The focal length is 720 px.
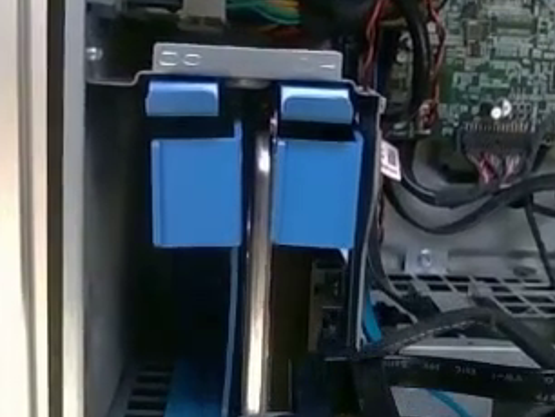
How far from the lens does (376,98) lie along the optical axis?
16.9 centimetres

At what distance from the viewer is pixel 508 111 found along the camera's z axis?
0.308 metres

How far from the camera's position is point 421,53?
233 mm

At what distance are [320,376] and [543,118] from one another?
21.0 cm

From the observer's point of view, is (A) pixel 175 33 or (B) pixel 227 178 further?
(A) pixel 175 33

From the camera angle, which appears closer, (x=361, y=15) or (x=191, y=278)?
(x=361, y=15)

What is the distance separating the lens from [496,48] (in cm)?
30.2

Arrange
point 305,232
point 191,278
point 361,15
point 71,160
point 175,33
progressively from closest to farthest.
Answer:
1. point 71,160
2. point 305,232
3. point 175,33
4. point 361,15
5. point 191,278

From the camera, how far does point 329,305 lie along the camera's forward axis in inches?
7.20

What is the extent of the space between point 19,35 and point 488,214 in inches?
8.78

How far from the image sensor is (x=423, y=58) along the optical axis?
0.772ft

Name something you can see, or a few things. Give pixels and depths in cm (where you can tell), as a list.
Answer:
- disk (316, 184): 17.2 cm
- black cable (516, 379)

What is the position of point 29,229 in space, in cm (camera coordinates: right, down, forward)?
(-11.0, 0.9, 32.1)

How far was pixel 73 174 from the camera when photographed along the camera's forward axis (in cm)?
15.3

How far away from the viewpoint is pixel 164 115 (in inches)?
6.40

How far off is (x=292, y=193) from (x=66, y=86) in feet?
0.188

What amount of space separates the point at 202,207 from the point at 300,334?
0.138 ft

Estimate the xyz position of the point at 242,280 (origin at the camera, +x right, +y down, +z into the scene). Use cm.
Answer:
(-0.9, 1.8, 18.5)
